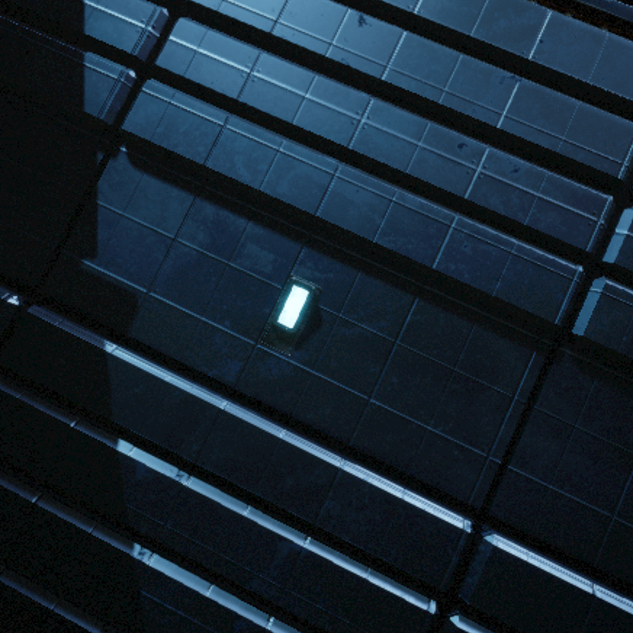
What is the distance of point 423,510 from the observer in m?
5.20

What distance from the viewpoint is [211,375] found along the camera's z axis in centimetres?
564

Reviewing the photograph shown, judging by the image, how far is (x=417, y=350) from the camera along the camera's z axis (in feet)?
18.2

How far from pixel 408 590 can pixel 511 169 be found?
4.93m

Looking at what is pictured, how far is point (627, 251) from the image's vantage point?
5.28 m

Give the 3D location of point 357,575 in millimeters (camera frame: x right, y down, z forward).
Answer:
(456, 2835, 5191)

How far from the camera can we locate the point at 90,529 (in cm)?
540

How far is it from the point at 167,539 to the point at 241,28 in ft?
20.4

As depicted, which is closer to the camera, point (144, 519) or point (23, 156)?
point (144, 519)

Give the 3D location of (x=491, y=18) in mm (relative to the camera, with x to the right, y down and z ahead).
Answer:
(2140, -3653, 5556)

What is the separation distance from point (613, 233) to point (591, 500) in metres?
3.08

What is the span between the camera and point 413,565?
5.17 metres

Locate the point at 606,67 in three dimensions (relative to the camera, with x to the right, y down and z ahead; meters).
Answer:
(3.46, -2.98, 5.44)

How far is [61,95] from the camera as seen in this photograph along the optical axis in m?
5.77

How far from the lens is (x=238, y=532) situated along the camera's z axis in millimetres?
5287

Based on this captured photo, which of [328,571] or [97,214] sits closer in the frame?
[328,571]

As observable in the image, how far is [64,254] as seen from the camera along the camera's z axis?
584 cm

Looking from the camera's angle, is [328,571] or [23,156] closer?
[328,571]

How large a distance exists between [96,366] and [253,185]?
2842 millimetres

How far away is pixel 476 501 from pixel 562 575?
43.5 inches

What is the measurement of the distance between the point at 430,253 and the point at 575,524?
11.4 ft
